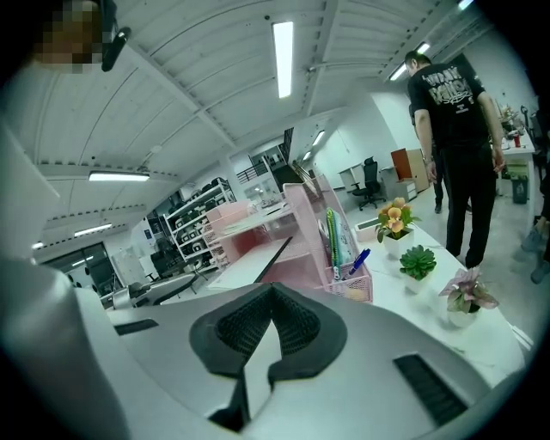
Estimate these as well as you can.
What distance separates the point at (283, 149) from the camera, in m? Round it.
about 4.27 m
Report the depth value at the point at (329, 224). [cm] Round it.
about 31 cm
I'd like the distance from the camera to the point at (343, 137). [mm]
about 3391 mm
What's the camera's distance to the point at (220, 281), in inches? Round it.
about 9 in
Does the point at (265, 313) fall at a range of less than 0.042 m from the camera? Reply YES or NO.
NO
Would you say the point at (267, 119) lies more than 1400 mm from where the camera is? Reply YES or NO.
YES
